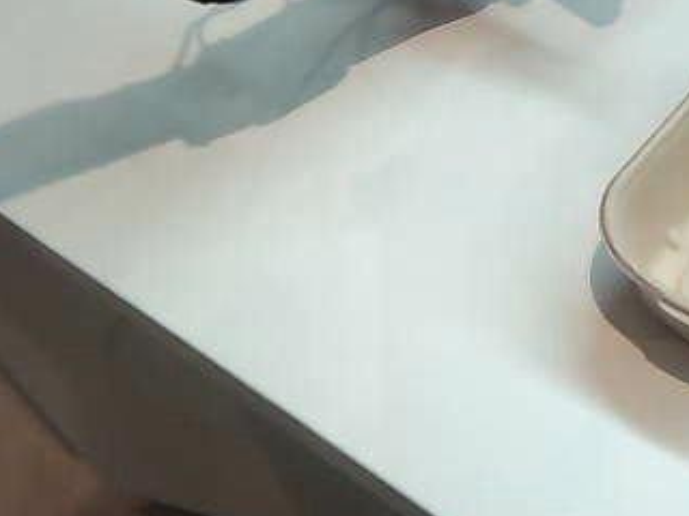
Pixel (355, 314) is 0.0 cm above the table.
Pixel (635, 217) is 3.4 cm above the table.
